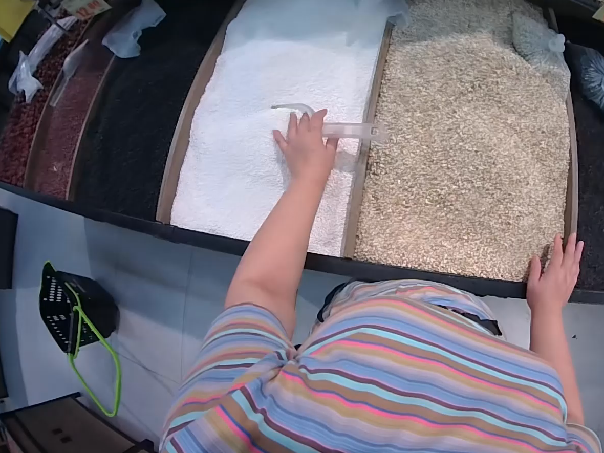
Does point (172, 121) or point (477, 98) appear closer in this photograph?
point (477, 98)

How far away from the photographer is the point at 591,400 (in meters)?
0.89

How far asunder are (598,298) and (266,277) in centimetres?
59.8

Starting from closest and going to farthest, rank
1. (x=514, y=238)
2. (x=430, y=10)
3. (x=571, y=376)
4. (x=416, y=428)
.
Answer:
(x=416, y=428)
(x=571, y=376)
(x=514, y=238)
(x=430, y=10)

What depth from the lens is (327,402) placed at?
0.619 ft

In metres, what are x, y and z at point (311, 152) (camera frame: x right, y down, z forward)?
(0.012, -0.116, 0.491)

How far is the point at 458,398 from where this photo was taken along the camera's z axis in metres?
0.19

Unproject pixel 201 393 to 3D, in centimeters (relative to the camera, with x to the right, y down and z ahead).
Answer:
(-8.0, 11.9, 20.0)

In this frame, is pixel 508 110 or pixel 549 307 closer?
pixel 549 307

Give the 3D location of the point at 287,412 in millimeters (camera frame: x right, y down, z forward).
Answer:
(-16, 121, 184)

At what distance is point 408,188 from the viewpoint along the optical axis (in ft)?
1.72

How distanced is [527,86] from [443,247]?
37.0cm

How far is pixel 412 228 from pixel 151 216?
1.764ft

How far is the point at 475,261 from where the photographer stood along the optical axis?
1.593ft

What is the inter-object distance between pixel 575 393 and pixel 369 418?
37.7 centimetres

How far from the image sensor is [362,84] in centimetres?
57.2

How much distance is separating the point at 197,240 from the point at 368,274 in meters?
0.34

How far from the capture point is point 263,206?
0.58 meters

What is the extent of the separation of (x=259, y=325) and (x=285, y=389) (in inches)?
4.11

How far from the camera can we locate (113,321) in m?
1.55

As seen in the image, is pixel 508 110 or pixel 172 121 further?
pixel 172 121

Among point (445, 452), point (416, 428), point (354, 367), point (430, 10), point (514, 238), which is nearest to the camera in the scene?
point (445, 452)

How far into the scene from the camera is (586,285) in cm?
41.5
